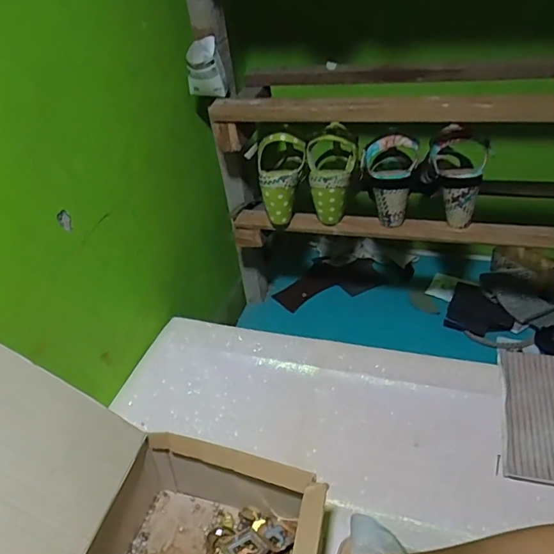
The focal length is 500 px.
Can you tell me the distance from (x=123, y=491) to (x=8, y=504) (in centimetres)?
11.4

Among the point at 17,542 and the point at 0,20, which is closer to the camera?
the point at 17,542

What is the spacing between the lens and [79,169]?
0.61 m

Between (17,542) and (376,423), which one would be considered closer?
(17,542)

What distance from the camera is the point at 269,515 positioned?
54.7cm

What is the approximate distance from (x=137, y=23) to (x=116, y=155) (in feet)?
0.59

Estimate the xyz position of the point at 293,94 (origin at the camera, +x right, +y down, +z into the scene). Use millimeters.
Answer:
(29, -317, 876)

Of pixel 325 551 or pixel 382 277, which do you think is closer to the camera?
pixel 325 551

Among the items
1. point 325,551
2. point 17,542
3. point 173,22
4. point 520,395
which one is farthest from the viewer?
point 173,22

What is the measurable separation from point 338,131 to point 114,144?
0.33m

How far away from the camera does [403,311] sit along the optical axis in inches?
38.68

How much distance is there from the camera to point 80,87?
596 mm

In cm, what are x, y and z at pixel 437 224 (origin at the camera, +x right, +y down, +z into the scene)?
(24.5, -7.9, 76.5)

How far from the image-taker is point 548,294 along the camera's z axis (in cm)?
95.5

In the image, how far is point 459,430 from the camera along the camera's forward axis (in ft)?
2.03

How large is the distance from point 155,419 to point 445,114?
0.56 meters

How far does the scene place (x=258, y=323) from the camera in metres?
1.04

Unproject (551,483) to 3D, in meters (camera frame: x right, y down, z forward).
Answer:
(0.298, 0.224, 0.547)

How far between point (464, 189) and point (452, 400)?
0.938ft

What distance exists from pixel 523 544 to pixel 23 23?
24.71 inches

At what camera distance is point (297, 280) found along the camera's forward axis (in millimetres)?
1110

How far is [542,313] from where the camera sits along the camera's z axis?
890mm

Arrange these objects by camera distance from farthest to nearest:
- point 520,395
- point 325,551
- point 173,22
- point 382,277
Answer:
point 382,277 → point 173,22 → point 520,395 → point 325,551
